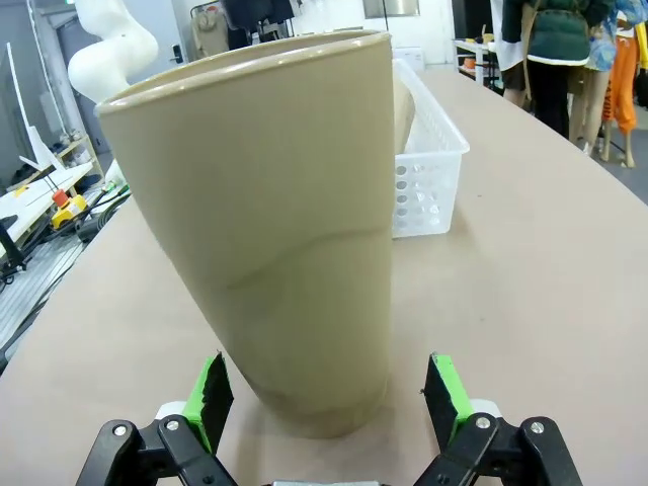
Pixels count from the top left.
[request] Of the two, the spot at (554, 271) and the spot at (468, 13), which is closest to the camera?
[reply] Going with the spot at (554, 271).
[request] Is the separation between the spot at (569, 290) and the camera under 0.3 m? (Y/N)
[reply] Y
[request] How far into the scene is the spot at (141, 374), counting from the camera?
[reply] Approximately 0.206 m.
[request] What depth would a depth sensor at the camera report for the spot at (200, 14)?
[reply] Estimated at 2.915 m.
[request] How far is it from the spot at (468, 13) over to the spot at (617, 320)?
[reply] Approximately 3.878 m.
